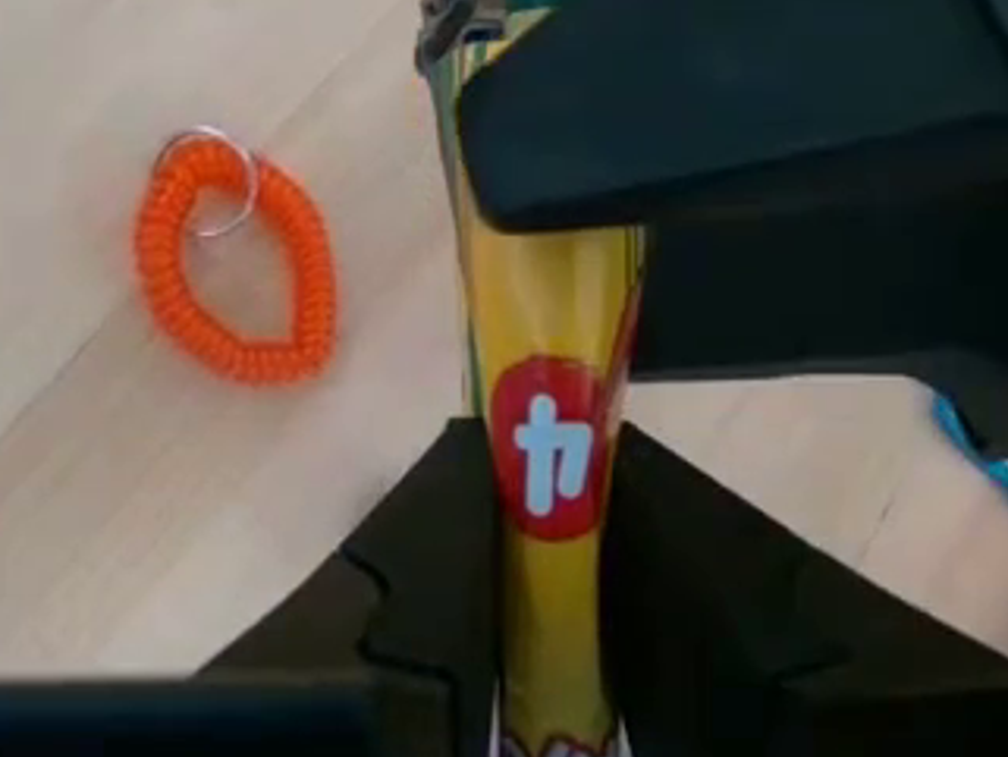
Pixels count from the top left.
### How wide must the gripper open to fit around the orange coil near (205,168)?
Probably around 4.3 centimeters.

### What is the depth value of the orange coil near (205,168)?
Looks like 22.4 centimeters.

